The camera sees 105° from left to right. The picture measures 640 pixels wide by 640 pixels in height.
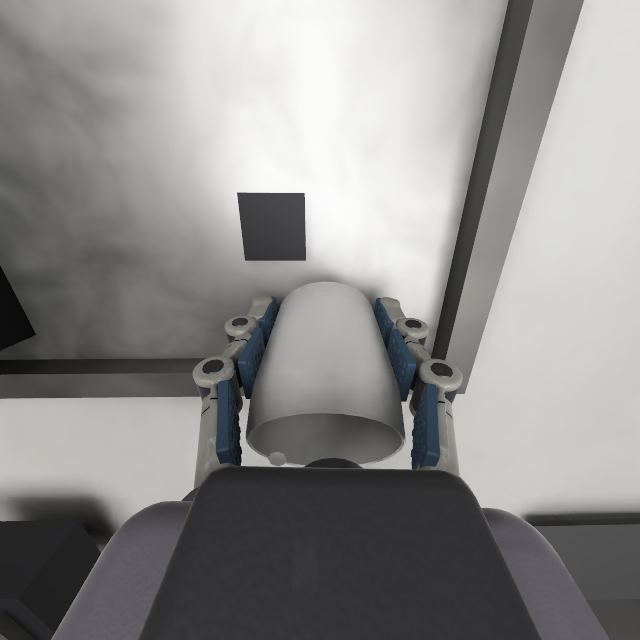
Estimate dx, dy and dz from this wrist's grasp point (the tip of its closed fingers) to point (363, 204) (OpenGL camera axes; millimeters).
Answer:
(22, 70, -1)

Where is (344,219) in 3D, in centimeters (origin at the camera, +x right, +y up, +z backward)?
(1.4, 5.9, -14.4)

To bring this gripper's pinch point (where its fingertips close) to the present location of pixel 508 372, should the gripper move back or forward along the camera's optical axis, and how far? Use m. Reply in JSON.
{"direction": "forward", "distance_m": 0.077}

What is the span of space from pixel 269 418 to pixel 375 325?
69 millimetres

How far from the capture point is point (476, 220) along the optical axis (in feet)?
0.429

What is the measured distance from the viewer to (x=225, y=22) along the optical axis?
0.110 metres

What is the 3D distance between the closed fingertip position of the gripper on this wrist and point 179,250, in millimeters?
100

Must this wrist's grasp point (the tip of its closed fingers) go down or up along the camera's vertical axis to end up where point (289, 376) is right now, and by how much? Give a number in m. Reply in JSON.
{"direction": "down", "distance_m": 0.017}

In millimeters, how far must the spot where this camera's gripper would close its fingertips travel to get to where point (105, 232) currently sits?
141

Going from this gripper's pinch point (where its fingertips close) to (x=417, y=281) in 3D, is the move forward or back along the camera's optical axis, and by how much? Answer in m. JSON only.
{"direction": "forward", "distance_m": 0.019}

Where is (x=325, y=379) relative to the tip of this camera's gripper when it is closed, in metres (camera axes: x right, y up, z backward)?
(-0.001, -0.018, 0.053)

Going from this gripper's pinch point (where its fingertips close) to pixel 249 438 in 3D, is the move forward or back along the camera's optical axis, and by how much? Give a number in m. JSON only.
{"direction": "back", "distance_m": 0.041}

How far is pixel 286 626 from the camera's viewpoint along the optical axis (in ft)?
0.061

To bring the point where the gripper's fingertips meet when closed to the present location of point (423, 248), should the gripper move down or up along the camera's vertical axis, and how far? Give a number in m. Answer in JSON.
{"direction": "up", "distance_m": 0.048}

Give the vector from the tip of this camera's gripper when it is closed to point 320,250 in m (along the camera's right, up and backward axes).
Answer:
(-0.003, 0.046, -0.010)

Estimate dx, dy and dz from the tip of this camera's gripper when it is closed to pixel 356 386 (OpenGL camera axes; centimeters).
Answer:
(1.0, -2.0, 5.3)

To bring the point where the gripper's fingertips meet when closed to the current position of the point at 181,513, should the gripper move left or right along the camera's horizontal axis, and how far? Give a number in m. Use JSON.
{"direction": "left", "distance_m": 0.028}

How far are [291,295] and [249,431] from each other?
7.2cm

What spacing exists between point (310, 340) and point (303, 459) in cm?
6.9

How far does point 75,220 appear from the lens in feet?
0.463
